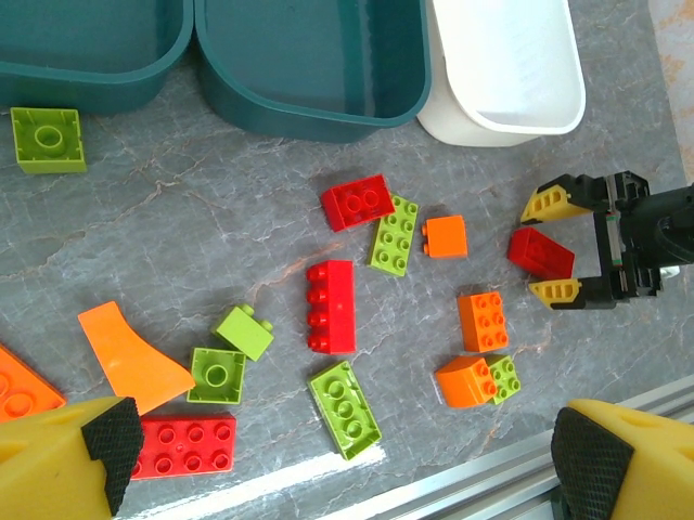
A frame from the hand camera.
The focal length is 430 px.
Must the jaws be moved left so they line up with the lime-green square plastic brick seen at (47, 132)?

yep

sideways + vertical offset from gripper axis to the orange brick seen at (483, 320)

The in-plane displacement from the gripper axis to the orange brick seen at (483, 320) amounts to 11.3 cm right and 12.7 cm down.

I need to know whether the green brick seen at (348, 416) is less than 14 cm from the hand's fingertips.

nope

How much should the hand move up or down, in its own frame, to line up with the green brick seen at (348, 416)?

The TCP, moving up or down in the gripper's frame to center on the green brick seen at (348, 416), needs to go 16.0 cm down.

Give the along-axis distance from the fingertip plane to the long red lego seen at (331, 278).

Along where the gripper points, the separation between its tips and the long red lego seen at (331, 278) is 18.7 cm.

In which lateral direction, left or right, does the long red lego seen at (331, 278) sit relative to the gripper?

For alignment with the long red lego seen at (331, 278), the direction of travel is left.

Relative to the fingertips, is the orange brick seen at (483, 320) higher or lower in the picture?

In the picture, the orange brick seen at (483, 320) appears higher than the fingertips.

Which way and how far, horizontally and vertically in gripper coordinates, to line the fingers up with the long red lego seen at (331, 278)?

In the gripper frame, pointing the fingers straight at the long red lego seen at (331, 278) calls for a shift of 1.1 cm left and 6.5 cm down.

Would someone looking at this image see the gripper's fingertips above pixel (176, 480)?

Yep.

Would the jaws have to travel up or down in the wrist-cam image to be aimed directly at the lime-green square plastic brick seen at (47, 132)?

Pointing the TCP at the lime-green square plastic brick seen at (47, 132) means moving it in the image up.

